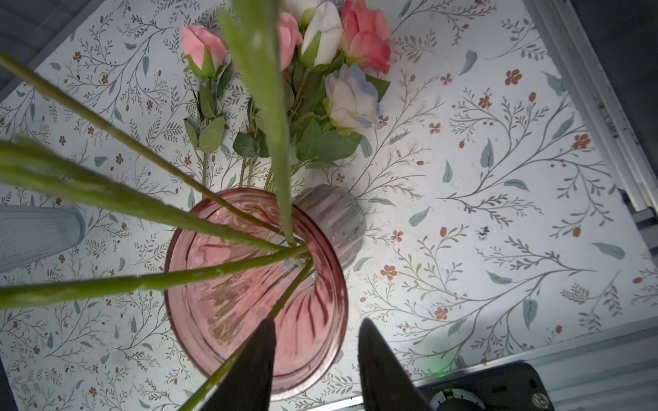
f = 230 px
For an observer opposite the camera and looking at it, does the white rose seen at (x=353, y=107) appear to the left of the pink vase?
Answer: Yes
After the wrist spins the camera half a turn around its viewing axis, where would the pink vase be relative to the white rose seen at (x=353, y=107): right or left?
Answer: Right
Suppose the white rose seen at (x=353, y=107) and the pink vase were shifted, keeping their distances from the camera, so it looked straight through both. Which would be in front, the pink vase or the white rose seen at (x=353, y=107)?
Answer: The pink vase
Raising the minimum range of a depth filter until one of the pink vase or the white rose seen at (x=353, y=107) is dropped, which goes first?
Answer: The pink vase
